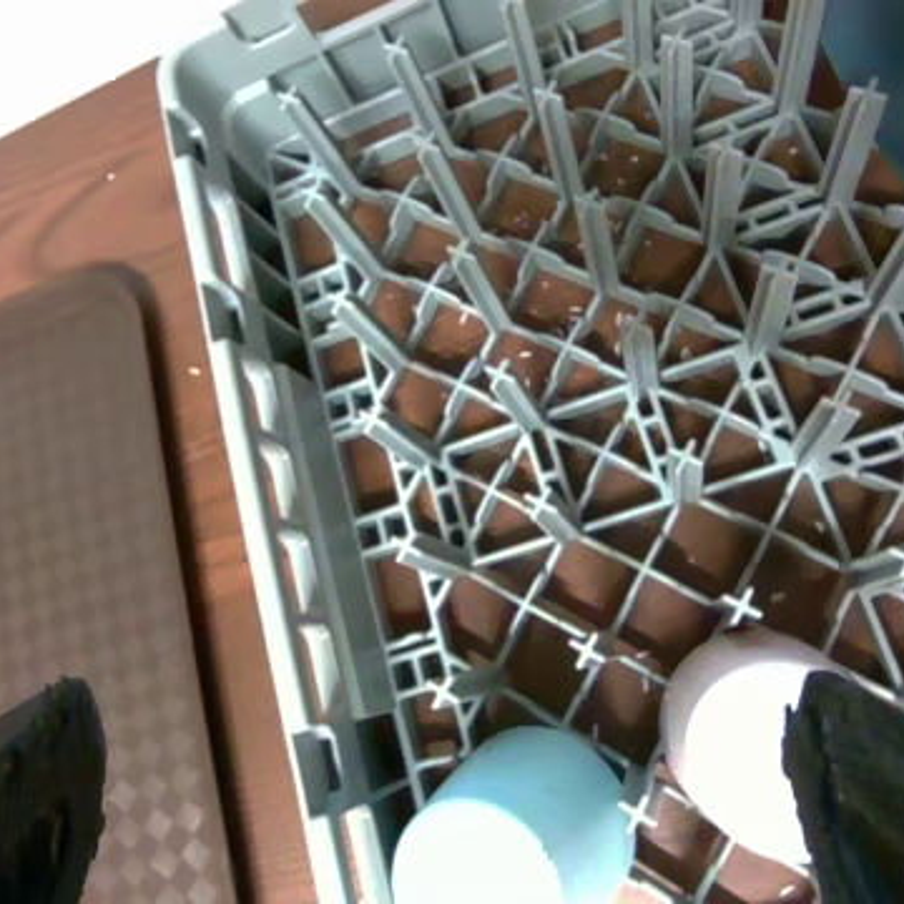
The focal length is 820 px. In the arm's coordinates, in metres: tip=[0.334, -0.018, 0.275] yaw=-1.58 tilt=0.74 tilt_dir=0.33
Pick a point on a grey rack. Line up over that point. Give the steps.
Grey rack: at (656, 392)
Going straight down, the gripper lands at: (619, 690)
Error right in the picture ≈ 0.024 m
Error up in the picture ≈ 0.128 m
Picture right, in the arm's axes = (cos(yaw), sin(yaw)) = (cos(-1.58), sin(-1.58)) = (-0.009, -1.000)
Picture up, in the arm's axes = (-sin(yaw), cos(yaw)) = (1.000, -0.009)
Move = error right × picture right + error up × picture up = 0.024 × (-0.009, -1.000) + 0.128 × (1.000, -0.009) = (0.128, -0.025) m
Target = tip + move = (0.334, -0.018) + (0.128, -0.025) = (0.462, -0.043) m
Distance to move = √(0.128² + (-0.025)²) = 0.130 m
Lined up before moving (within 0.02 m)? 0.130 ≥ 0.02, so no
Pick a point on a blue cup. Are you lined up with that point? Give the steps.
Blue cup: at (518, 837)
Going straight down, the gripper lands at: (619, 690)
Error right in the picture ≈ -0.027 m
Error up in the picture ≈ -0.044 m
Picture right, in the arm's axes = (cos(yaw), sin(yaw)) = (cos(-1.58), sin(-1.58)) = (-0.009, -1.000)
Picture up, in the arm's axes = (-sin(yaw), cos(yaw)) = (1.000, -0.009)
Move = error right × picture right + error up × picture up = -0.027 × (-0.009, -1.000) + (-0.044) × (1.000, -0.009) = (-0.044, 0.027) m
Target = tip + move = (0.334, -0.018) + (-0.044, 0.027) = (0.290, 0.009) m
Distance to move = √((-0.044)² + 0.027²) = 0.052 m
Lined up (within 0.02 m)? 0.052 ≥ 0.02, so no
